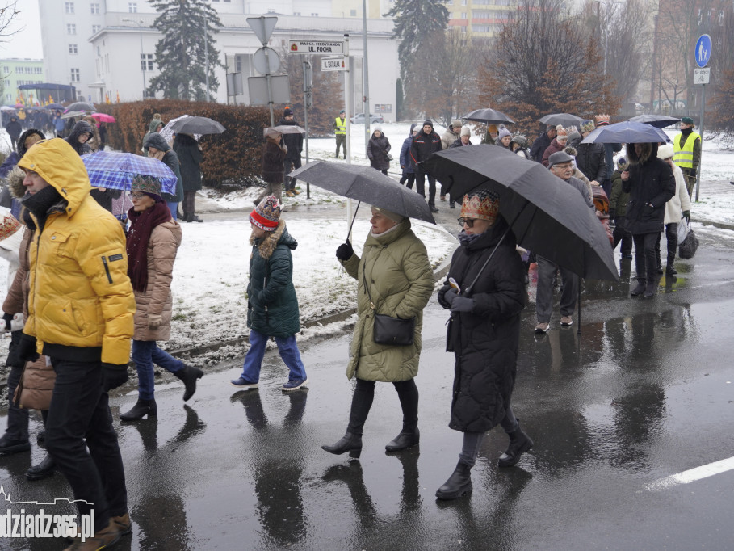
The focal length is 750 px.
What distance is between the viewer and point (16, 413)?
18.1 feet

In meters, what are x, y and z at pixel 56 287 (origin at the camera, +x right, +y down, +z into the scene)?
(-1.67, 0.06, 4.04)

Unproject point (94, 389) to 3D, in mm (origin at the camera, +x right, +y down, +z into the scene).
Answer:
(-1491, 620, 4118)

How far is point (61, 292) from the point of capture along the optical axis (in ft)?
13.3

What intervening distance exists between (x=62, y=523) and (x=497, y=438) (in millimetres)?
3032

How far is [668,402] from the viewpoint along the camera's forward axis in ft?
20.4

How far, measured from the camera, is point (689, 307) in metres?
9.15

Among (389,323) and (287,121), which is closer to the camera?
(389,323)

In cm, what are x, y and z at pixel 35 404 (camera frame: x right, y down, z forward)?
(-214, 83, 487)

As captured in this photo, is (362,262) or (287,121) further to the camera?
(287,121)

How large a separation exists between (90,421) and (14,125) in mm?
36993

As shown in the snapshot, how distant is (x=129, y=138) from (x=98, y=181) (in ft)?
61.6

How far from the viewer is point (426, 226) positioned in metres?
15.0

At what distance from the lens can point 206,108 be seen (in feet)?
59.5

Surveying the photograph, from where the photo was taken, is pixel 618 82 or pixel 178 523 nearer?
pixel 178 523

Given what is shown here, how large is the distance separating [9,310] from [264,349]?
2.13 meters

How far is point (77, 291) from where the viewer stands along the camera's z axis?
4.04 m

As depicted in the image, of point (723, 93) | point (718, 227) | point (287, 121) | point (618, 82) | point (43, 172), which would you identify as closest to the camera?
point (43, 172)

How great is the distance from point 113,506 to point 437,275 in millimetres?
7158

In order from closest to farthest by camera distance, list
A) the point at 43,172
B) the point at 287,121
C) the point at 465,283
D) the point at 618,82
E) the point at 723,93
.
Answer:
the point at 43,172 → the point at 465,283 → the point at 287,121 → the point at 723,93 → the point at 618,82

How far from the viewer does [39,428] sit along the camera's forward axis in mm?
5967

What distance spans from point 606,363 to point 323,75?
52974 mm

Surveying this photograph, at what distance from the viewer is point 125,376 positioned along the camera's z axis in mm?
4025
